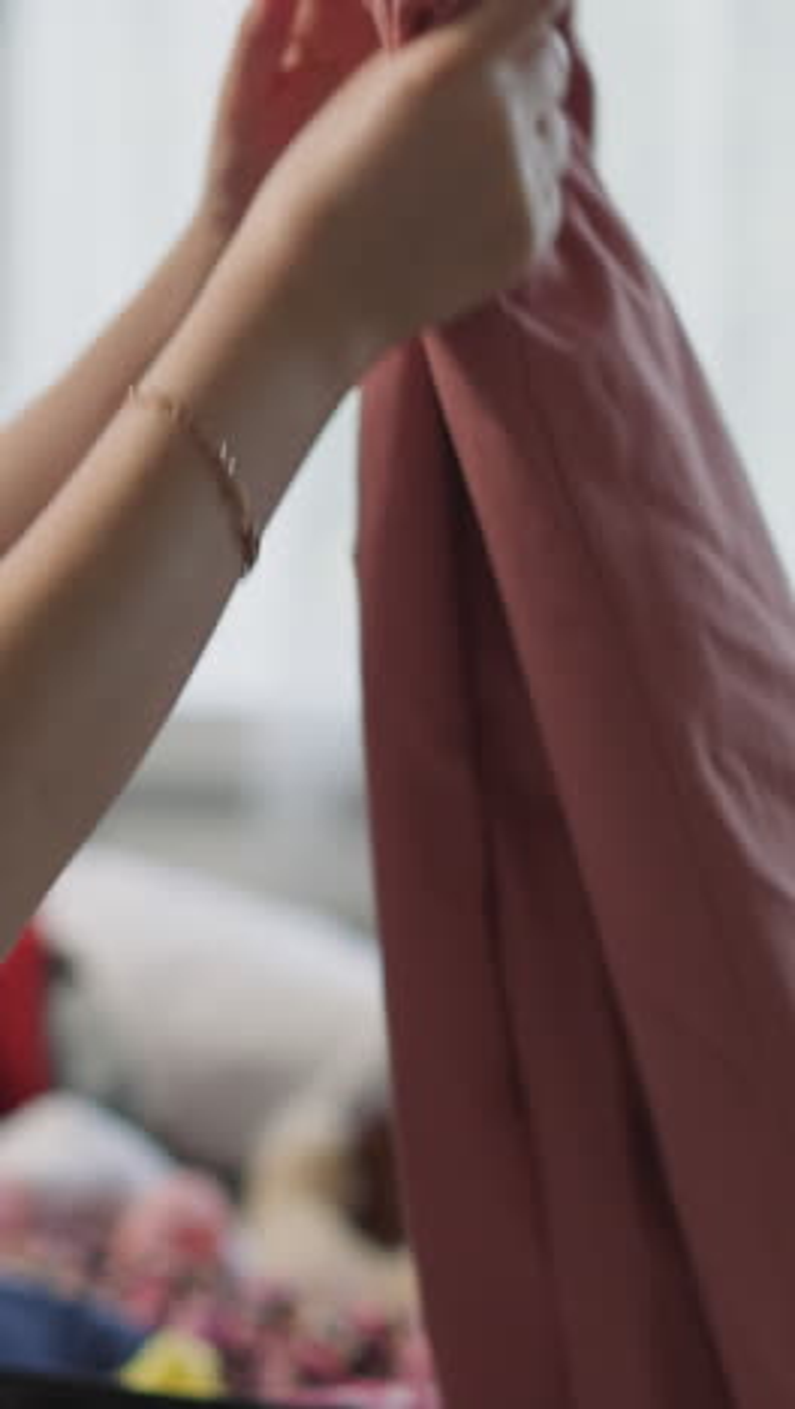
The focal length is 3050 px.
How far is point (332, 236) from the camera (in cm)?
92.9
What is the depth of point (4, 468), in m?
1.029
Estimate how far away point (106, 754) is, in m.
0.922
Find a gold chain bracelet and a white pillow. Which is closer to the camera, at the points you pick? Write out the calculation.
Gold chain bracelet: at (212, 459), depth: about 92.3 cm
White pillow: at (206, 1004), depth: about 195.1 cm
Compare the depths: 92.3 < 195.1
Closer: gold chain bracelet
